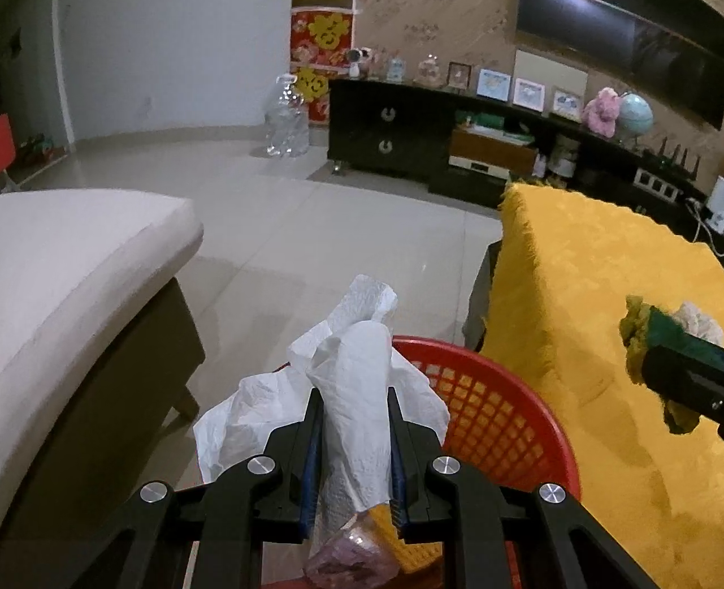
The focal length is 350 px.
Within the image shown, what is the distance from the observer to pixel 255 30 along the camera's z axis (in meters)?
1.472

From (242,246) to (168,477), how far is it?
72.6 cm

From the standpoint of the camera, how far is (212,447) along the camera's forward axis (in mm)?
112

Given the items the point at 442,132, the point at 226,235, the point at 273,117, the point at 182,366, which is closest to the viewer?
the point at 182,366

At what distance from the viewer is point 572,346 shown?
0.856 ft

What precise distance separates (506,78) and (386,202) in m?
0.721

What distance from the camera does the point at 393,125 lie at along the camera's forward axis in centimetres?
126.6

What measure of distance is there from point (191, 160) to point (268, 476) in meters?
1.996

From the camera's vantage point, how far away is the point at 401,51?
1407mm

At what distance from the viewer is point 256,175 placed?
4.842 feet

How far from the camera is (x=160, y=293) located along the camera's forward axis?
38.7cm

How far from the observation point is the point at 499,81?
1.105m

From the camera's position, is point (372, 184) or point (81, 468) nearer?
point (81, 468)

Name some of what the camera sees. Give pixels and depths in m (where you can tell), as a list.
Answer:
- large water bottle (287, 123)
- white-cushioned seat (27, 301)
- black TV cabinet (406, 126): 1.259 m
- crumpled white tissue (349, 386): 0.097 m
- red mesh basket (490, 392)

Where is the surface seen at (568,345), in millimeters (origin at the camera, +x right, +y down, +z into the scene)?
(179, 42, 262)

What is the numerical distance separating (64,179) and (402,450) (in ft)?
9.136

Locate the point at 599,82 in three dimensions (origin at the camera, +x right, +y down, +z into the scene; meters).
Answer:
(1.150, -1.040, 1.163)

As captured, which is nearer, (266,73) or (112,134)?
(266,73)
